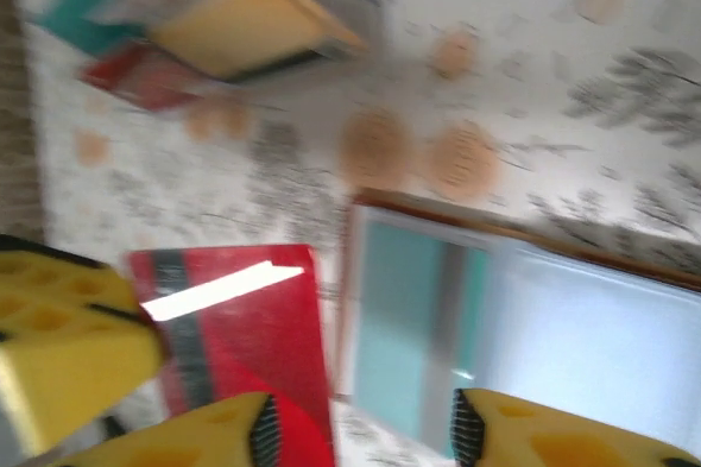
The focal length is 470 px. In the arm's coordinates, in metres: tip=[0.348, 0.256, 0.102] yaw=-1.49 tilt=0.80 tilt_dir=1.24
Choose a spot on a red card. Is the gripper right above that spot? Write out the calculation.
Red card: at (250, 352)
Spot straight below the gripper: (530, 316)
Error right in the picture ≈ -0.050 m
Error up in the picture ≈ -0.003 m
Picture right, in the arm's axes = (cos(yaw), sin(yaw)) = (cos(-1.49), sin(-1.49)) = (0.081, -0.997)
Picture up, in the arm's axes = (-sin(yaw), cos(yaw)) = (0.997, 0.081)
Move = error right × picture right + error up × picture up = -0.050 × (0.081, -0.997) + (-0.003) × (0.997, 0.081) = (-0.007, 0.050) m
Target = tip + move = (0.348, 0.256) + (-0.007, 0.050) = (0.341, 0.306) m
Length of the move = √((-0.007)² + 0.050²) = 0.050 m
Lined up (within 0.02 m)? 0.050 ≥ 0.02, so no
